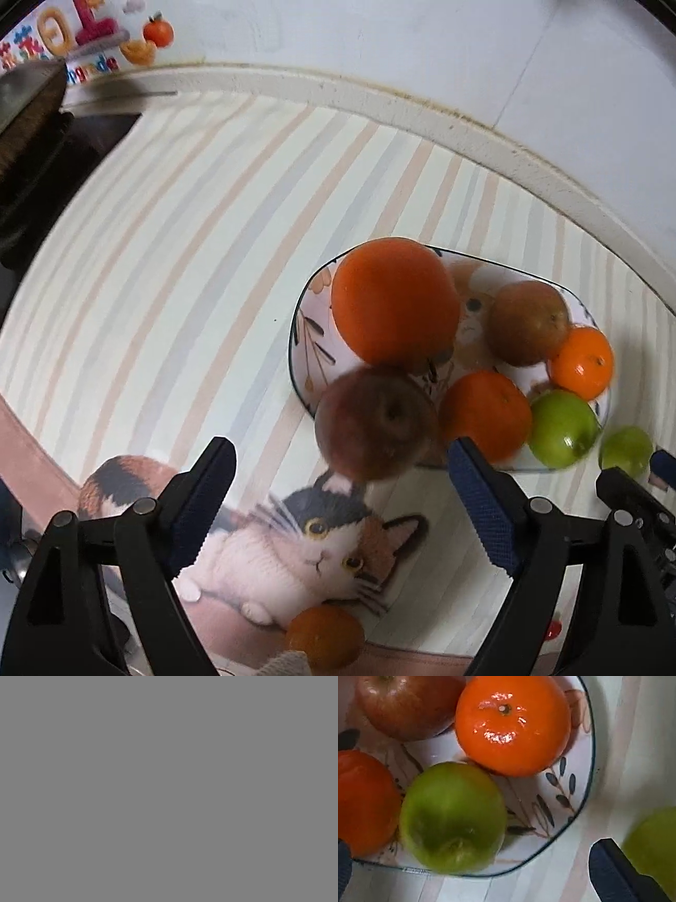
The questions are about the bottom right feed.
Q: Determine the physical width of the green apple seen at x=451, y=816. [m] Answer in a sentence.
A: In reality, the green apple seen at x=451, y=816 is 0.051 m wide.
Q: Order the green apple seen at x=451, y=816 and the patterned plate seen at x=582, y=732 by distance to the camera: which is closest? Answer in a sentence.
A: Checking the green apple seen at x=451, y=816 against the patterned plate seen at x=582, y=732, the one with less depth is the green apple.
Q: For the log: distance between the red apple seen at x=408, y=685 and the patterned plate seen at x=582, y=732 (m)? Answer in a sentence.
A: Going straight from the red apple seen at x=408, y=685 to the patterned plate seen at x=582, y=732 covers 0.097 m.
